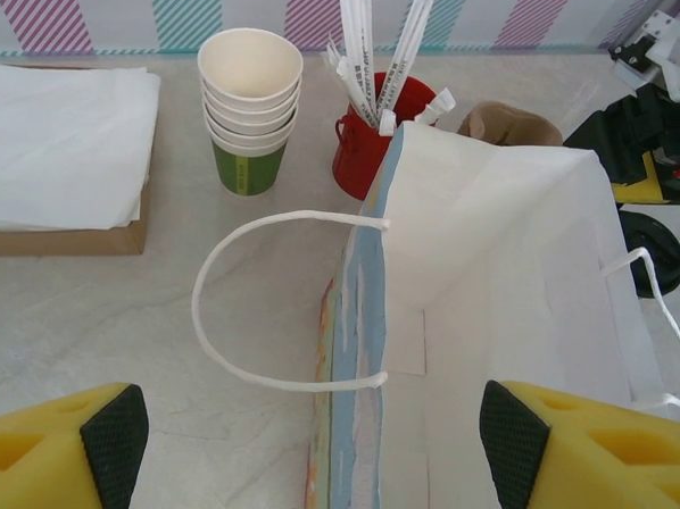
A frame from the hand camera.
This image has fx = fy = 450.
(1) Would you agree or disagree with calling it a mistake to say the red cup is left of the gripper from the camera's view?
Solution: agree
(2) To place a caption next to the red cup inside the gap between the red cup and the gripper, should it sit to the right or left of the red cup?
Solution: left
